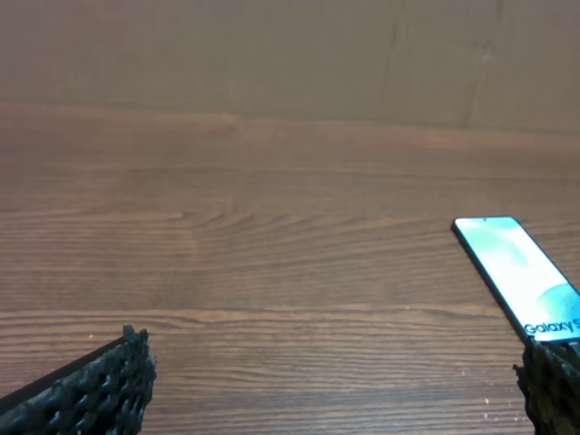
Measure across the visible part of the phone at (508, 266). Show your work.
True span ~ 15.5 cm
Edge pixels: (467, 218), (573, 342)
Span in the image = sqrt((573 - 467)**2 + (342 - 218)**2) = 163 px
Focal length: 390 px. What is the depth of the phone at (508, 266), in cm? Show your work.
Distance = focal length * true span / span in the image = 390 * 15.5 / 163 = 37.1 cm
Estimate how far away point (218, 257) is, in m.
0.343
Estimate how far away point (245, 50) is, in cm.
55.0
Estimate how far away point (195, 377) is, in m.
0.254
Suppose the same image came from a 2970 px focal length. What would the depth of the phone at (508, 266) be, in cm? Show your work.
Distance = focal length * true span / span in the image = 2970 * 15.5 / 163 = 282.4 cm
